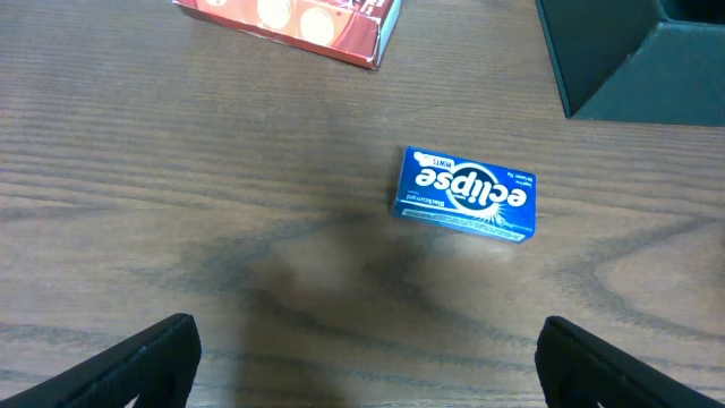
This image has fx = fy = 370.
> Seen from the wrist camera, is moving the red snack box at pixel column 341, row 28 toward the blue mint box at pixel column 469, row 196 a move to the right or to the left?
right
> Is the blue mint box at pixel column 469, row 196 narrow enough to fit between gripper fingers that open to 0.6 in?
no
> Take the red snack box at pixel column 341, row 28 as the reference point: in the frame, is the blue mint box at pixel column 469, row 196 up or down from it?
down
